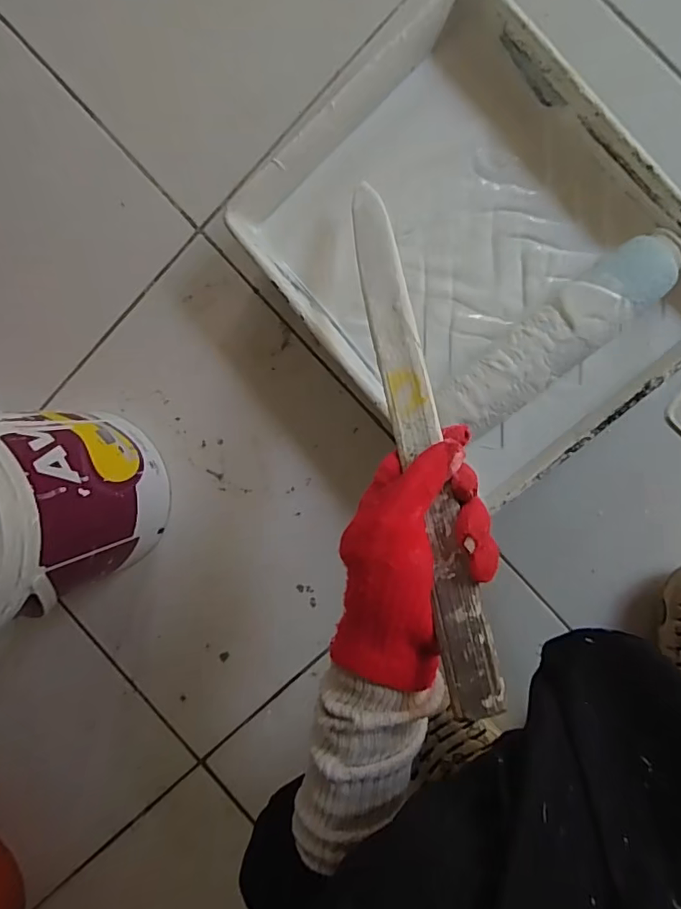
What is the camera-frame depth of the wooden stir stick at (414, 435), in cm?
33.5
